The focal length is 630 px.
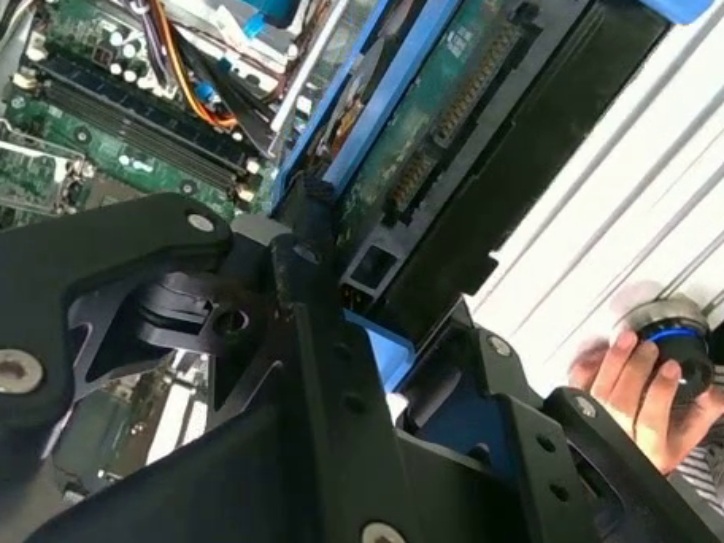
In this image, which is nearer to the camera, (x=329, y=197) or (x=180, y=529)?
(x=180, y=529)

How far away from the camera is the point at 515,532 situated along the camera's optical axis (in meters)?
0.083

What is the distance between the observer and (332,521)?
65 millimetres

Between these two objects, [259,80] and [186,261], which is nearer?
[186,261]

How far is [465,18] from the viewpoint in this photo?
12.6cm

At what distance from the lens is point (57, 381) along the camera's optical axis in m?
0.068

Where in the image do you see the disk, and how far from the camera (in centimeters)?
(454, 103), 11.5 centimeters

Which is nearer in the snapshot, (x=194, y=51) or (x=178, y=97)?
(x=194, y=51)

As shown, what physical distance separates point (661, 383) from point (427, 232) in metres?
0.412

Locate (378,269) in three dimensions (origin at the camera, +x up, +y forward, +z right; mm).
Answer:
(0, 131, 3)

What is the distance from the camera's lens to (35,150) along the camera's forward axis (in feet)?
1.281

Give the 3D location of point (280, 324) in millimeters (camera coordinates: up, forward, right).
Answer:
(-9, 104, -14)

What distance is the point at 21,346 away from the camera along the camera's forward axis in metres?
0.069

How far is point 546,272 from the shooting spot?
0.485m

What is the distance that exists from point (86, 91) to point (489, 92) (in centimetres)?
31.5

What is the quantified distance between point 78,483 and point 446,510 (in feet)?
1.210

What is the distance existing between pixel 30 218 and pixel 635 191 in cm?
42.7

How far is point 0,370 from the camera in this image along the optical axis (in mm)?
65
